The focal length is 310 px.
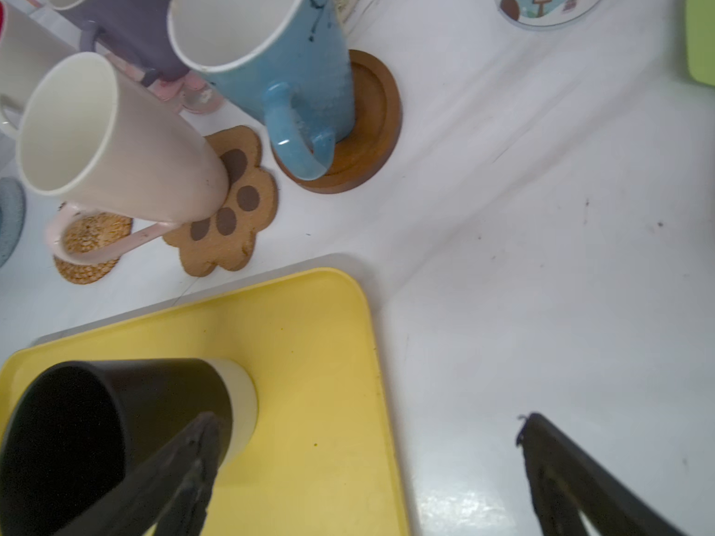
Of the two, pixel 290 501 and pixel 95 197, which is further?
pixel 290 501

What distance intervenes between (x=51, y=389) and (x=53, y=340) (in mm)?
175

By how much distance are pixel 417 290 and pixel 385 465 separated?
105mm

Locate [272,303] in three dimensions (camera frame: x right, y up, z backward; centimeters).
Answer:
(-6.5, -2.5, -24.1)

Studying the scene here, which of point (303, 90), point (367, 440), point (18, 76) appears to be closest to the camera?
point (303, 90)

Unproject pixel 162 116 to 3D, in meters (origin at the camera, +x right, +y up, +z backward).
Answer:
(-0.123, 0.090, -0.197)

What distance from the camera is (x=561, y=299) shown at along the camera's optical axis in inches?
7.18

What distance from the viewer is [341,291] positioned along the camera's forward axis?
22.4cm

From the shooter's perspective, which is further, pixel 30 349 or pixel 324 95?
pixel 30 349

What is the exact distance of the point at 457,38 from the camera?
0.734 feet

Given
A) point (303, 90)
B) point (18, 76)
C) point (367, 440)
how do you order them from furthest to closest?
point (18, 76) > point (367, 440) > point (303, 90)

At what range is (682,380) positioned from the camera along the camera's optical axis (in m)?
0.160

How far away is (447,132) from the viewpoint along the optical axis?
0.218 metres

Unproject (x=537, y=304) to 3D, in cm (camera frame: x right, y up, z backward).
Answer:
(11.0, -2.0, -18.6)

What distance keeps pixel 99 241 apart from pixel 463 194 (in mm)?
342

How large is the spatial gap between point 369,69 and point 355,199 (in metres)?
0.094

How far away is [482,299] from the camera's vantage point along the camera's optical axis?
0.196 meters

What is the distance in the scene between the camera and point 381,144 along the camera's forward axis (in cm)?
22.2

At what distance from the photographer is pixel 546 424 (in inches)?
3.31

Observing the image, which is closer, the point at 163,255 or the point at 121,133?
the point at 121,133

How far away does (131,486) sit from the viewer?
0.228ft

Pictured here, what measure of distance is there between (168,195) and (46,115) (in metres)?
0.081

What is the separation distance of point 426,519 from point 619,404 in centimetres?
12.6
